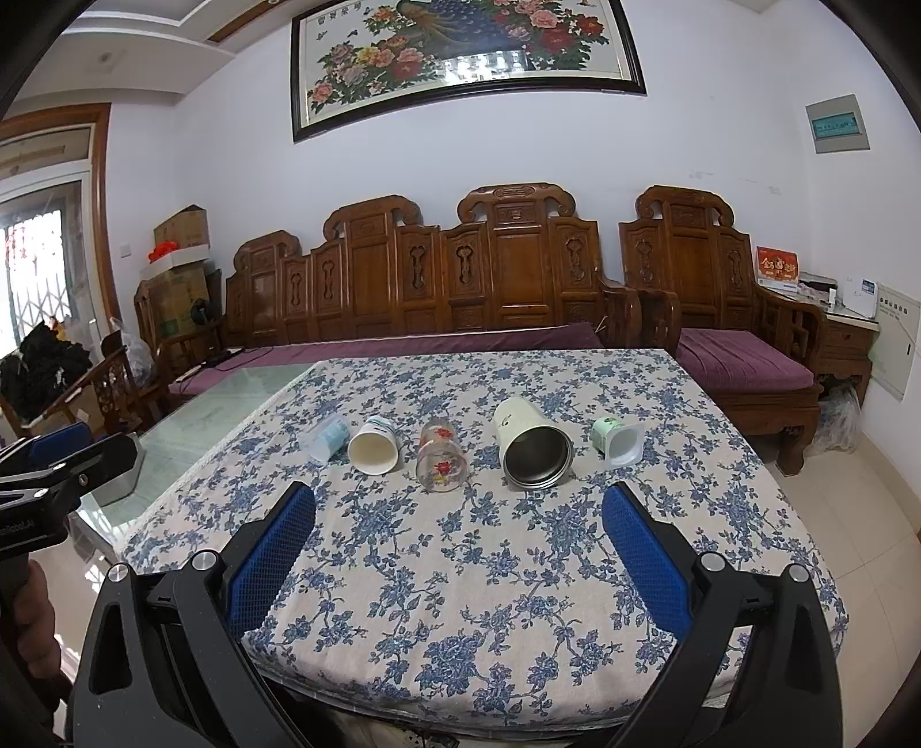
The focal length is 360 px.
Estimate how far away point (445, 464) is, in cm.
50.3
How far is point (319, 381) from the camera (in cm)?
85.8
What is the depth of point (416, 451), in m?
0.548
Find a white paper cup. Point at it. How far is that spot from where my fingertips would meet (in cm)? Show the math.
Where the fingertips would meet: at (461, 485), depth ≈ 12.9 cm
White paper cup: at (372, 447), depth ≈ 49.0 cm
Forward = object depth − fingertip depth = 49.0 − 12.9 = 36.1 cm
Right of the fingertips ≈ -12.3 cm
Down from the fingertips ≈ 4.9 cm
Total distance = √(forward² + right² + down²) = √(36.1² + (-12.3)² + 4.9²) = 38.5 cm
